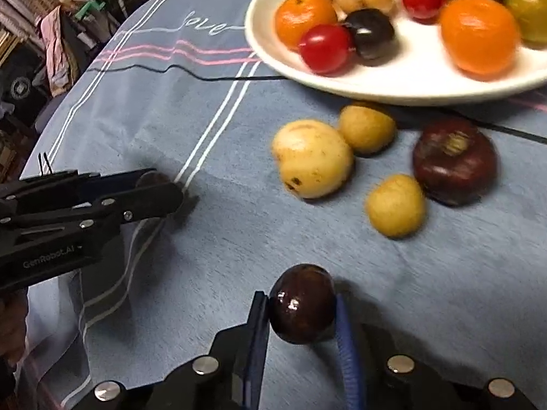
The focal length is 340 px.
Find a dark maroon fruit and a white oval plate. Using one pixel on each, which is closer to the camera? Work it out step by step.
Dark maroon fruit: at (301, 297), depth ~ 11.7 cm
White oval plate: at (422, 75), depth ~ 17.3 cm
Depths: 11.7 < 17.3
Answer: dark maroon fruit
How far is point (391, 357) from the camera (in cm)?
8.3
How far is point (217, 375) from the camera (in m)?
0.075
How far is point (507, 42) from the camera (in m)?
0.130
